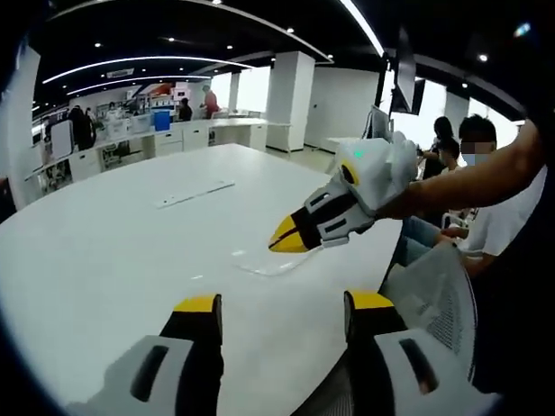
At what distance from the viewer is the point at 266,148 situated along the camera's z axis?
4419 millimetres

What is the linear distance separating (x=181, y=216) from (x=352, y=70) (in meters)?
5.11

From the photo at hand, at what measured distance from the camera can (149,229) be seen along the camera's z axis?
0.42 metres

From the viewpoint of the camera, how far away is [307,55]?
345.5cm

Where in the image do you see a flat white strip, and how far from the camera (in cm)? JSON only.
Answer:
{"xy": [195, 193], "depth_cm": 60.5}

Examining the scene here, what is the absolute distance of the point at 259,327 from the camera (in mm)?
257

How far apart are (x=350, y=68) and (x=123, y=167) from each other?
5.08 metres

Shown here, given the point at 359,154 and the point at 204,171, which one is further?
the point at 204,171

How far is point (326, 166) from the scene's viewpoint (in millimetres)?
3702

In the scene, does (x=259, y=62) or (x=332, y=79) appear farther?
(x=259, y=62)

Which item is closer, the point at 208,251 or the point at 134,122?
the point at 208,251

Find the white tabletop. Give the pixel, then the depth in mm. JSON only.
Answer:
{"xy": [122, 250], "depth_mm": 333}

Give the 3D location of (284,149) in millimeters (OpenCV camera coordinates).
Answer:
(151, -1314, 4229)

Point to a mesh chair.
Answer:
[441,300]

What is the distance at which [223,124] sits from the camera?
8.643 feet

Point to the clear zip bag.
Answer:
(273, 262)

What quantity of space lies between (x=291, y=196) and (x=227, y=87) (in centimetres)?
651.8

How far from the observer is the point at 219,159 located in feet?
3.13

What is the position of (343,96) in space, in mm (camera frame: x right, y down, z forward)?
(1641, -2773, 4022)

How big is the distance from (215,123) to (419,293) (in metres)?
3.15

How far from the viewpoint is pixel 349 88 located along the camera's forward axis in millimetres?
3864
